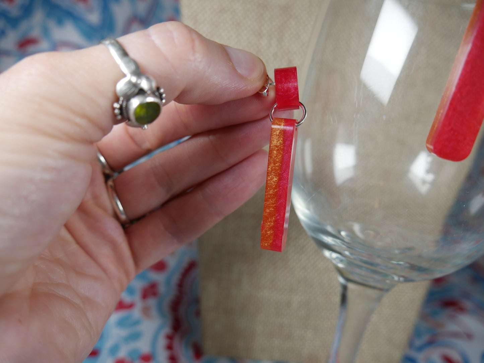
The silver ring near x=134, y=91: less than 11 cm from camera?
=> No
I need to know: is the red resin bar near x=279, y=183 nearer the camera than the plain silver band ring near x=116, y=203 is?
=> Yes
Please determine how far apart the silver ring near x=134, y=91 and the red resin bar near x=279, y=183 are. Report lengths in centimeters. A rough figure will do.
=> Approximately 4 cm
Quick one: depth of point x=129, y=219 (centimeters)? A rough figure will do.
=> Approximately 22 cm
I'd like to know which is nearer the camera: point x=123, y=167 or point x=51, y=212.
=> Point x=51, y=212
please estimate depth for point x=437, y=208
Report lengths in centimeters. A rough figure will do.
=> Approximately 18 cm
